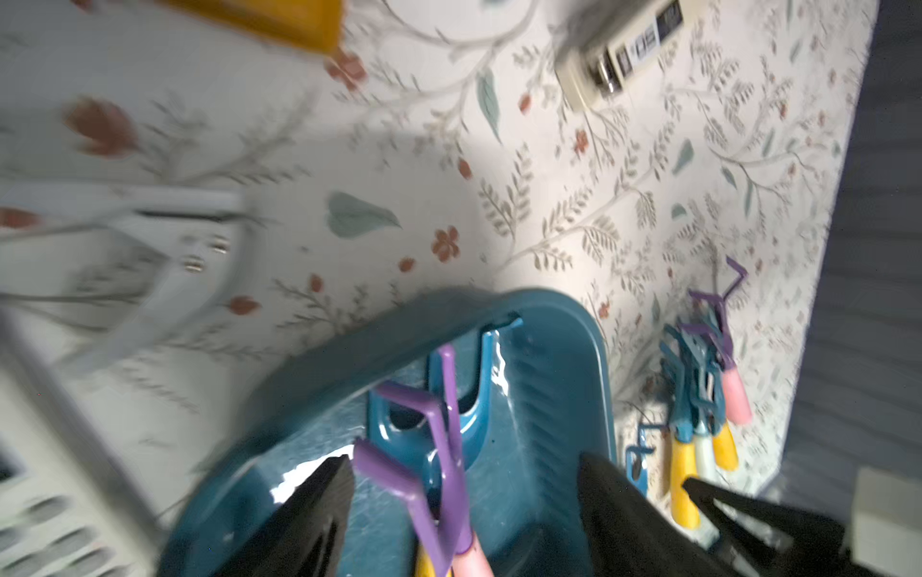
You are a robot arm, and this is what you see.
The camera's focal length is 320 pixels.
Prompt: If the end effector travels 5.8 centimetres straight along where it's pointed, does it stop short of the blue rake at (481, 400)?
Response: yes

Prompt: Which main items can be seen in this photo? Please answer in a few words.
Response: Teal bin, small colorful tools, floral-patterned cloth, dark gripper fingers

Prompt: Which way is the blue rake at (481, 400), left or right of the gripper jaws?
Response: right

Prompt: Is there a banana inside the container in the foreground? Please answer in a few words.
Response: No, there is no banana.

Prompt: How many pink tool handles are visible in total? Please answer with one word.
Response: Two

